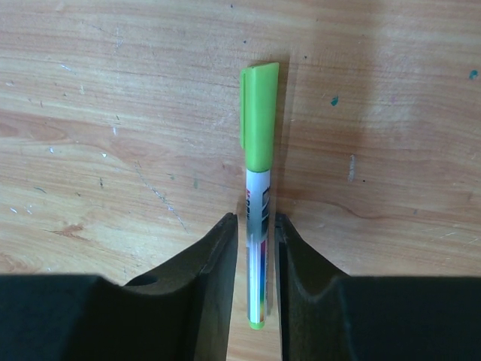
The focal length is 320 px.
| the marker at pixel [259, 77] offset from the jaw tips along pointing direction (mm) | 18 |
